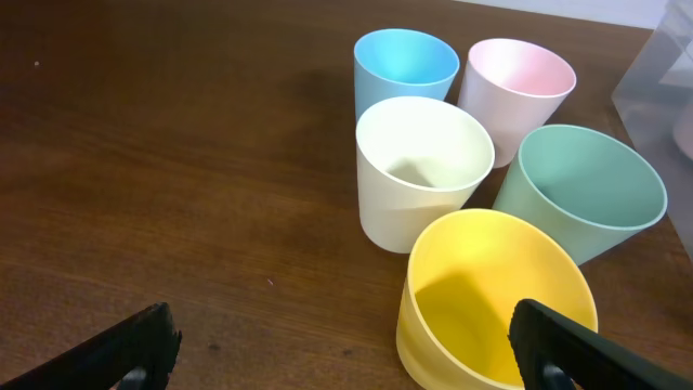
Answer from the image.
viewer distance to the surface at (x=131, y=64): 14.7 inches.
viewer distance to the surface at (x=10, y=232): 9.4 inches.
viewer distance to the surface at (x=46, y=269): 8.8 inches.
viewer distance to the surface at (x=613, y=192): 8.3 inches.
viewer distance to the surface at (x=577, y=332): 2.9 inches.
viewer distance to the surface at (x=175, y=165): 11.3 inches.
